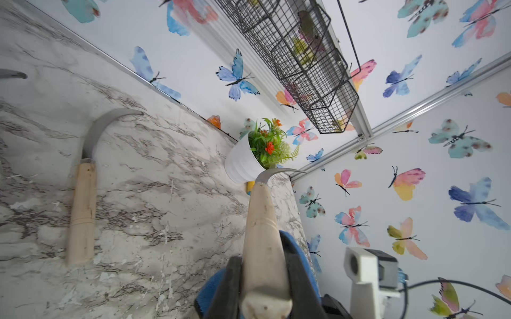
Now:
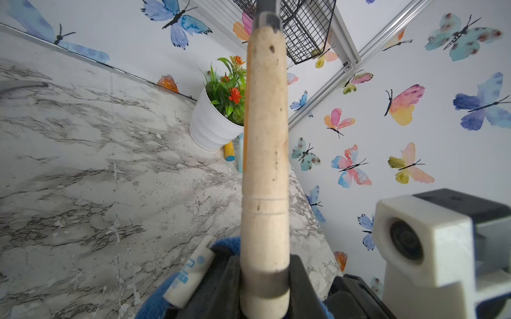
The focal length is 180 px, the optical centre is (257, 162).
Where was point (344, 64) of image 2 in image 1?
[359, 135]
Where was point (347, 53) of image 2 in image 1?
[362, 127]
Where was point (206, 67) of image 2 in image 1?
[248, 116]
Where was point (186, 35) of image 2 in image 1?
[240, 92]
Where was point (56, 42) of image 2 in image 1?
[150, 81]
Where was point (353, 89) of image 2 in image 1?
[363, 157]
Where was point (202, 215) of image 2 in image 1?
[223, 237]
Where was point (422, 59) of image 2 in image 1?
[425, 149]
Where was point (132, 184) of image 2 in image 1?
[180, 199]
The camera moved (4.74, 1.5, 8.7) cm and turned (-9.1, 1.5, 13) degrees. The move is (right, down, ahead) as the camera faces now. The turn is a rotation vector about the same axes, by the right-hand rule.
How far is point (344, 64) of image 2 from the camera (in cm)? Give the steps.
Match in image 1: (359, 135)
Lens distortion: small, but non-square pixels can throw off triangulation
Estimated depth ~ 65.2 cm
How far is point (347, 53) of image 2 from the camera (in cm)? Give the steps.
Match in image 1: (362, 127)
Lens distortion: small, but non-square pixels can throw off triangulation
Estimated depth ~ 58.4 cm
